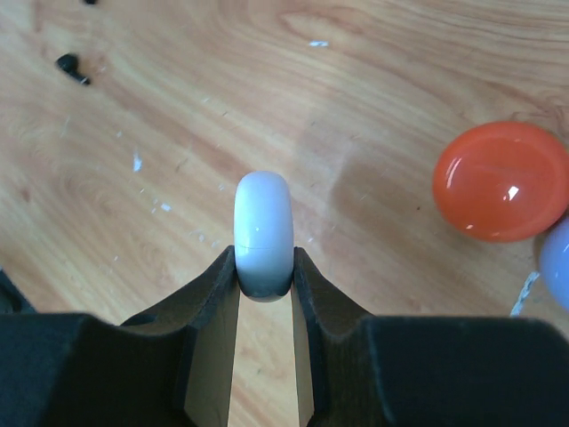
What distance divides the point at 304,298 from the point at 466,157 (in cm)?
9.3

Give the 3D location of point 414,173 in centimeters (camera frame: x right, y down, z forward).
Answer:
(6.4, -1.8, 16.6)

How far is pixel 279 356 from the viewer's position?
0.222 meters

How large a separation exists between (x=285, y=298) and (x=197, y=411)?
142 mm

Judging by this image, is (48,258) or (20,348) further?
(48,258)

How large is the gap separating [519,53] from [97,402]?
178 millimetres

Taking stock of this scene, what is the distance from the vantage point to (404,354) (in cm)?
3.2

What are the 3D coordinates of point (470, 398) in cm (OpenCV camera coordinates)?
(1.6, 1.6, 3.0)

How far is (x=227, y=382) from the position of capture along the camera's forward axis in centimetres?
10.7

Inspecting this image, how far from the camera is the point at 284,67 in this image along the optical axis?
0.191 metres

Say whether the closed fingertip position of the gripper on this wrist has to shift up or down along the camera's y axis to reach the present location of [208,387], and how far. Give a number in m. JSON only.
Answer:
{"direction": "down", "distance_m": 0.021}

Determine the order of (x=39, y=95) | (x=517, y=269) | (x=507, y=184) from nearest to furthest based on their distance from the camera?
(x=507, y=184) → (x=517, y=269) → (x=39, y=95)

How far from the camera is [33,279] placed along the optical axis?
0.364 metres

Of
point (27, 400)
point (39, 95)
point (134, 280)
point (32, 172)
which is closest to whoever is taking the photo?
point (27, 400)

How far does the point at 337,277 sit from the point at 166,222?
133mm

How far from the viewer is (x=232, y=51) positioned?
0.205 metres

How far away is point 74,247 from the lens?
0.318 m

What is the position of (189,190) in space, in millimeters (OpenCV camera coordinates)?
(-63, -14, 238)

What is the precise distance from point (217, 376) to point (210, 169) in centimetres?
15.6

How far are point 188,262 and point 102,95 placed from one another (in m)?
0.148

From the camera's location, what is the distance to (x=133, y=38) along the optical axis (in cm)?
24.2

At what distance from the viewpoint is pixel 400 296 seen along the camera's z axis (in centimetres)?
17.8

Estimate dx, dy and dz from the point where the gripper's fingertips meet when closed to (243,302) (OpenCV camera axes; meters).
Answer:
(-0.019, 0.041, 0.081)

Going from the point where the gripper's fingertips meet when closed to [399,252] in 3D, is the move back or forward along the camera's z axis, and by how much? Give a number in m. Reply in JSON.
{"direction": "forward", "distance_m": 0.026}

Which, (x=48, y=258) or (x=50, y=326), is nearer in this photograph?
(x=50, y=326)

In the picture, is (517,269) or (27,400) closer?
(27,400)

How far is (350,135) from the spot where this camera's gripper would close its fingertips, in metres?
0.078
